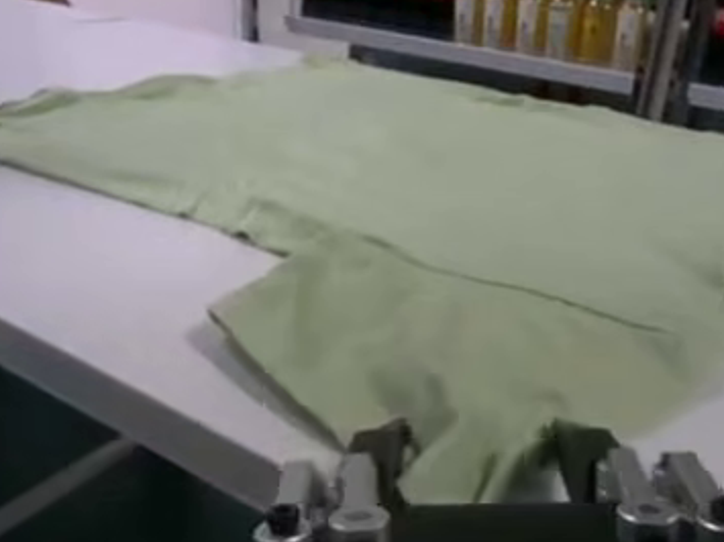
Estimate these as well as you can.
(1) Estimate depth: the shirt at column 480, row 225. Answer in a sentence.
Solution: The shirt at column 480, row 225 sits 40.9cm from the camera.
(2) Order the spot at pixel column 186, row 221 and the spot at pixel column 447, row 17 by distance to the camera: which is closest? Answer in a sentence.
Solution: Of the spot at pixel column 186, row 221 and the spot at pixel column 447, row 17, nearest the camera position is the spot at pixel column 186, row 221.
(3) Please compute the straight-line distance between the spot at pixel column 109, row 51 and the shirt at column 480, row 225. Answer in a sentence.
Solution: The 3D distance between the spot at pixel column 109, row 51 and the shirt at column 480, row 225 comes to 59.3cm.
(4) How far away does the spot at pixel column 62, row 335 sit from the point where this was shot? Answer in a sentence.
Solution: Measured from the camera, the spot at pixel column 62, row 335 is 30.7cm away.
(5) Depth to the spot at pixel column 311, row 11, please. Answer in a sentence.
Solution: The distance between the lens and the spot at pixel column 311, row 11 is 168.2cm.
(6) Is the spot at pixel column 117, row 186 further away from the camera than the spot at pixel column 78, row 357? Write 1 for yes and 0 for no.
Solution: 1
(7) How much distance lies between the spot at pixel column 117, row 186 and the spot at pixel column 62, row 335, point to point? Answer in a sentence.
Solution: In the real scene, the spot at pixel column 117, row 186 and the spot at pixel column 62, row 335 are separated by 16.7cm, point to point.
